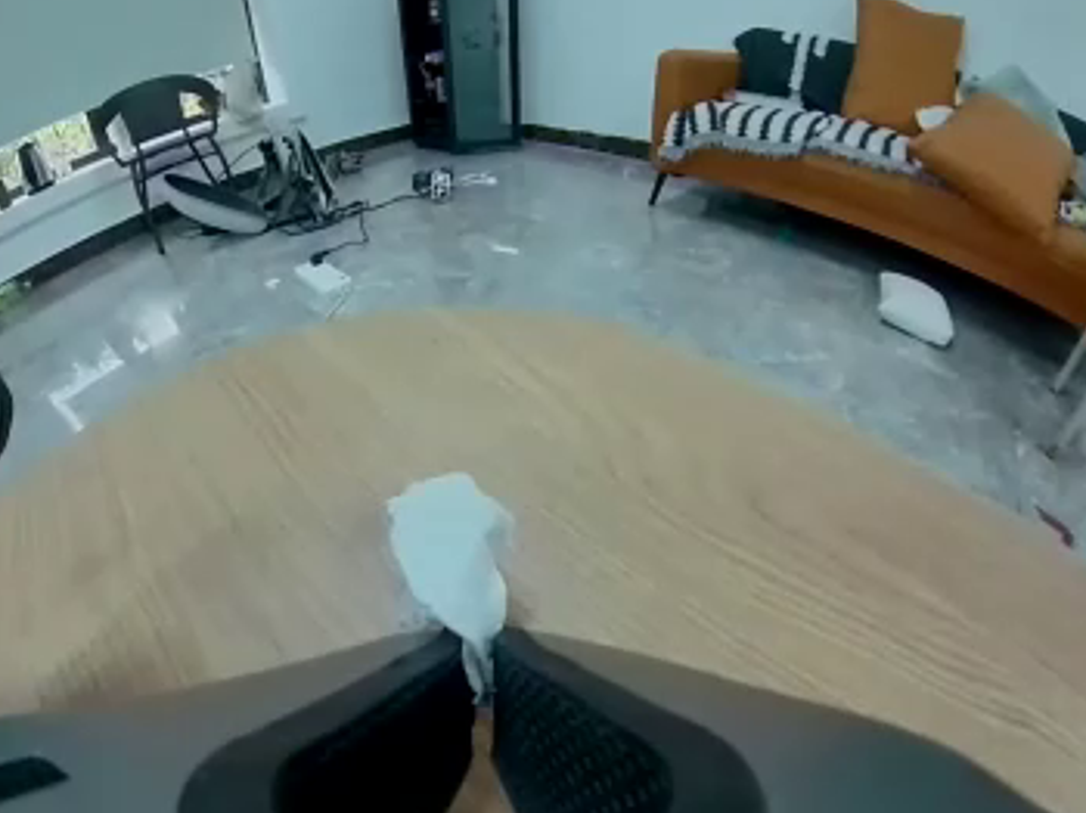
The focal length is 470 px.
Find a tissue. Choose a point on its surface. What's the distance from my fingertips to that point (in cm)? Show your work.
Where the fingertips would meet: pixel (456, 623), depth ≈ 10.7 cm
Tissue: pixel (451, 547), depth ≈ 11.0 cm
Forward = object depth − fingertip depth = 11.0 − 10.7 = 0.3 cm
Right of the fingertips ≈ -0.1 cm
Down from the fingertips ≈ -1.8 cm
Straight-line distance = √(forward² + right² + down²) = √(0.3² + (-0.1)² + (-1.8)²) = 1.8 cm
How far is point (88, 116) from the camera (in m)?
1.583
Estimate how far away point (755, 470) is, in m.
0.147
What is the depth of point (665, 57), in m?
1.178
